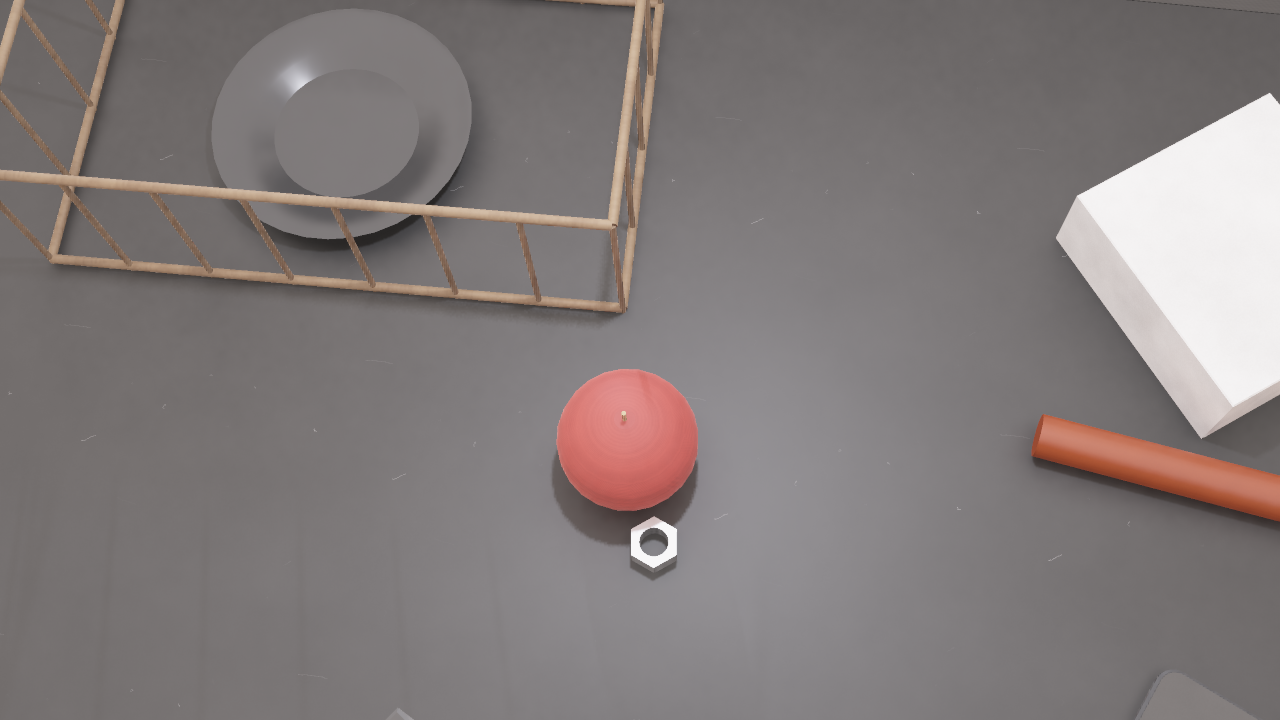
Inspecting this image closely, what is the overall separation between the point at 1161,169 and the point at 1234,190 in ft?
0.138

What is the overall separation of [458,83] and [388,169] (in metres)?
0.070

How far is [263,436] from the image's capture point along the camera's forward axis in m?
0.903

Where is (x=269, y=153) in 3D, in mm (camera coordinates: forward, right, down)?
(964, -234, -130)

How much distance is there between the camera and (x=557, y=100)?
0.976m

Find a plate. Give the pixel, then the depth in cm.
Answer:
(342,119), 97.3 cm

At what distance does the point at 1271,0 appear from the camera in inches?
56.01

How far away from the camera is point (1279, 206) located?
2.848 feet

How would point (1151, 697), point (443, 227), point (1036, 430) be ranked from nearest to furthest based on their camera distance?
1. point (1151, 697)
2. point (1036, 430)
3. point (443, 227)

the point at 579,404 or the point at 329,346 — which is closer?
the point at 579,404

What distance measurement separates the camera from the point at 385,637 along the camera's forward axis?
2.816ft

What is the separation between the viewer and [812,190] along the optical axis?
0.947 m

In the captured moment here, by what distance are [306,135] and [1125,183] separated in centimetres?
50.0

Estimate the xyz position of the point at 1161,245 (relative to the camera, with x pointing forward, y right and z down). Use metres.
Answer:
(0.862, 0.294, -0.065)

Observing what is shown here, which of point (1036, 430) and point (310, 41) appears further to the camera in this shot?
point (310, 41)

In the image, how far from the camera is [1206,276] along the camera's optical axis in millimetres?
855

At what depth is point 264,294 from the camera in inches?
36.85
